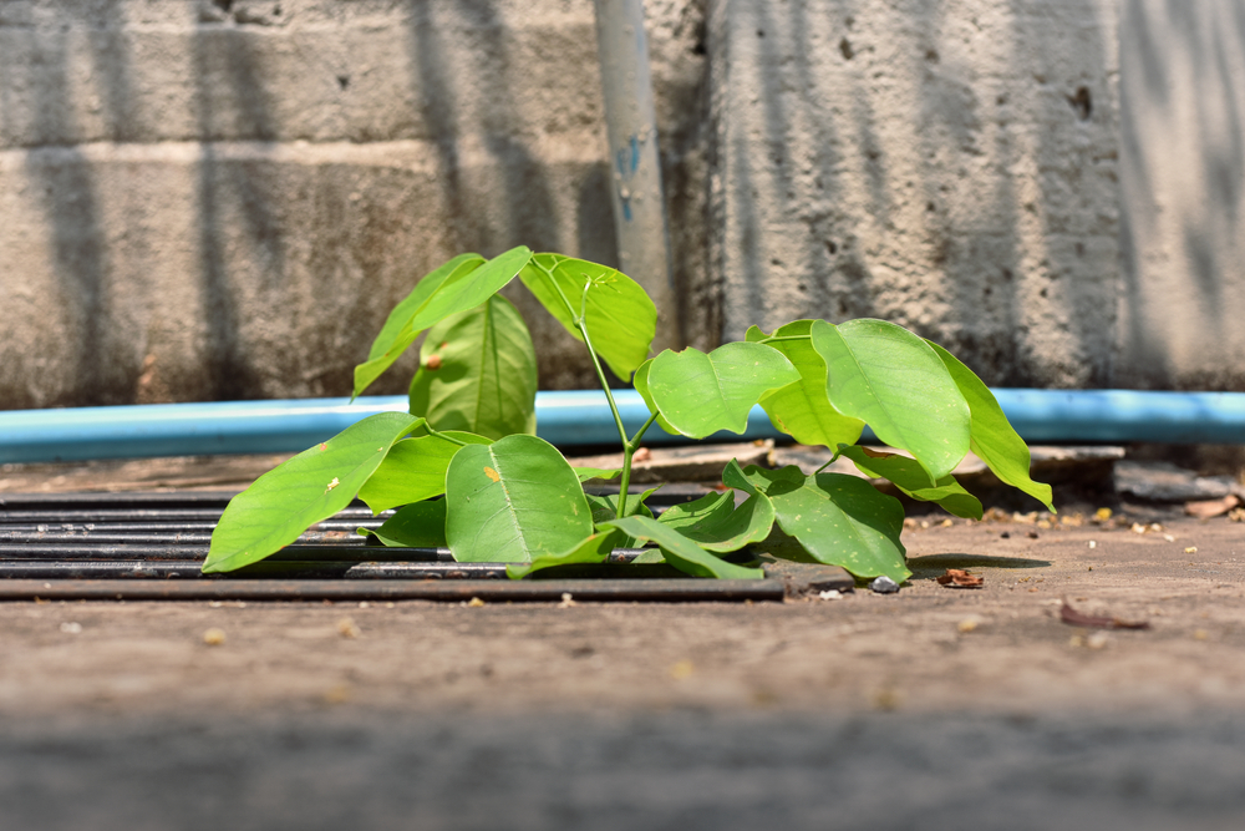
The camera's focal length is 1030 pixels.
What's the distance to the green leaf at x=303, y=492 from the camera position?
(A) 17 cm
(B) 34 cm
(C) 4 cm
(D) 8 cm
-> (B) 34 cm
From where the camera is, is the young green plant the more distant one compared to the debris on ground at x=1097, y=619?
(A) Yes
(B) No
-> (A) Yes
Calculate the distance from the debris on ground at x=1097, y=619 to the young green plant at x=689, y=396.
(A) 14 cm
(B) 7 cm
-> (A) 14 cm
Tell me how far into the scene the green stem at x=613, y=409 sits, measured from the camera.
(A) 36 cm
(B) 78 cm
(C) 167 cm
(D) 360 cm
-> (A) 36 cm
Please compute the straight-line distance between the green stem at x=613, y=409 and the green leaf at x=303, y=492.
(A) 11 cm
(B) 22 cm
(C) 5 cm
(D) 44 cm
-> (A) 11 cm
